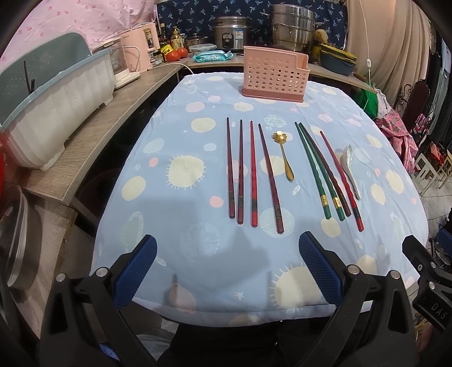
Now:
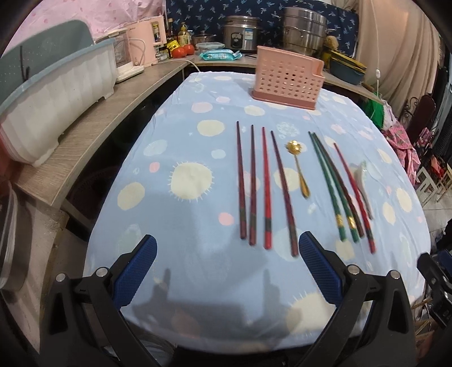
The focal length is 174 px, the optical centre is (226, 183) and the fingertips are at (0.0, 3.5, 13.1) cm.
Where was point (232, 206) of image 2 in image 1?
[222, 191]
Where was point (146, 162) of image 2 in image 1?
[146, 158]
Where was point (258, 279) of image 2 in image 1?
[246, 254]
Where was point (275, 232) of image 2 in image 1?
[261, 212]
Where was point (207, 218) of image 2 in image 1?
[200, 202]
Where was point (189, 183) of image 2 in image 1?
[184, 173]
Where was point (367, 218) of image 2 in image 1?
[354, 198]
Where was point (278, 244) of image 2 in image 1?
[264, 222]
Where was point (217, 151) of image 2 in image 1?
[208, 145]
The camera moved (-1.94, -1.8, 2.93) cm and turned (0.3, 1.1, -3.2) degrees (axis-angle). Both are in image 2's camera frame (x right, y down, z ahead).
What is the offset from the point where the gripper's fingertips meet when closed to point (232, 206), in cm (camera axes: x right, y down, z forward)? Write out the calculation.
In image 1: (222, 191)
Lens distortion: small
With the camera's turn undone = (222, 191) rotated by (-0.3, -1.1, 3.2) degrees = (218, 192)
Shift in x = 218 - 232 = -14 px
Pixels from centre = 218 - 226 = -8 px
Depth = (focal length * move right - pixels from centre * move ahead) / shift = (174 * (-1.94) - (-8) * 2.93) / (-14) = (-337.56 - (-23.44)) / (-14) = -314.12 / (-14) = 22.4 cm
Right of the camera = (x - centre x) * depth / focal length = (232 - 226) * 22.4 / 174 = 0.8 cm
Down from the camera = (y - centre y) * depth / focal length = (206 - 183) * 22.4 / 174 = 3.0 cm
From the fingertips = (right, down, depth) - fingertips = (0.8, 3.0, 22.4) - (0.0, 3.5, 13.1) = (0.8, -0.5, 9.3) cm
Between the fingers? no
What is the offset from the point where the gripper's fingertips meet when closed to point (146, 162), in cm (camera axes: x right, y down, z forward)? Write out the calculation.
In image 1: (146, 158)
Lens distortion: small
With the camera's turn undone = (146, 158) rotated by (-0.3, -1.1, 3.2) degrees = (143, 154)
Shift in y = 154 - 162 = -8 px, too small to triangulate
Estimated depth ~ 26.9 cm
Right of the camera ~ -13.5 cm
Down from the camera ~ -3.5 cm
From the fingertips = (right, down, depth) - fingertips = (-13.5, -3.5, 26.9) - (0.0, 3.5, 13.1) = (-13.5, -7.0, 13.8) cm
Between the fingers? no
